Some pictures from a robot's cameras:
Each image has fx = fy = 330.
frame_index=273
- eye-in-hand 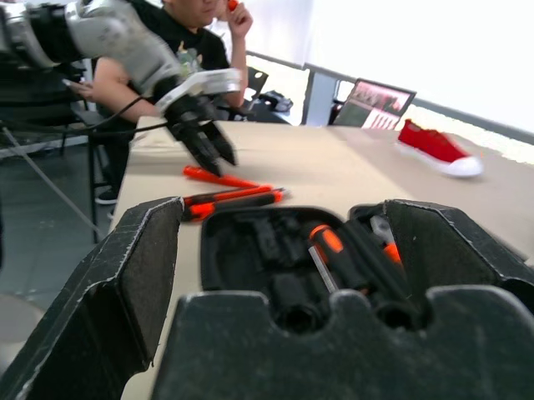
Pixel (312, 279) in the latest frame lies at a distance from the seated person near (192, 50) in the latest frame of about 907 mm.
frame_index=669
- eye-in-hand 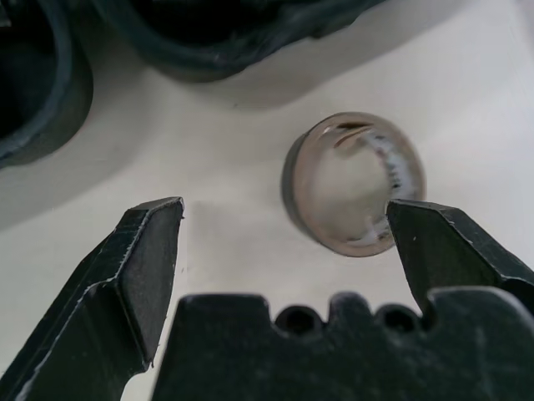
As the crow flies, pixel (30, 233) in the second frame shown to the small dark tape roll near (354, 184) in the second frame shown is 114 mm.
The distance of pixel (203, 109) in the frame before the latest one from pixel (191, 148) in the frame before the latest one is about 50 mm.
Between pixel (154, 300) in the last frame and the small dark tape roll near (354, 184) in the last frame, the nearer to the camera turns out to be pixel (154, 300) in the last frame.
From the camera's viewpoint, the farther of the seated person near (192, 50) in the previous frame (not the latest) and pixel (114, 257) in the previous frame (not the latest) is the seated person near (192, 50) in the previous frame (not the latest).
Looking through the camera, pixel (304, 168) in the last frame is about 119 mm away.
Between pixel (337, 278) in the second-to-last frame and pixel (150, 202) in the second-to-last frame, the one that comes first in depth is pixel (150, 202) in the second-to-last frame.
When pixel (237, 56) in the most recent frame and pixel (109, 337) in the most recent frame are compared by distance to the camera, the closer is pixel (109, 337) in the most recent frame.
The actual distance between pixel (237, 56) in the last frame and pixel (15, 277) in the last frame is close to 99 mm.
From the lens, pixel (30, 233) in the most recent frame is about 105 mm away.
